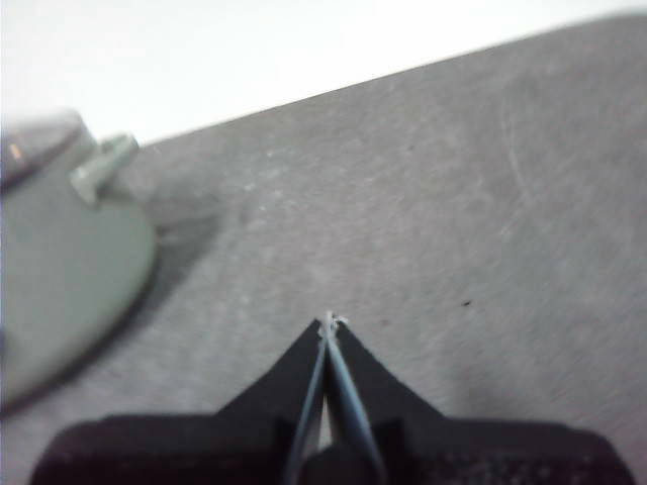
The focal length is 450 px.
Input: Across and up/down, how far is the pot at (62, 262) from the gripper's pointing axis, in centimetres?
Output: left by 18.2 centimetres, down by 5.3 centimetres
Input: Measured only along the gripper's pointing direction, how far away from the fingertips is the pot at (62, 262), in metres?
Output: 0.169 metres
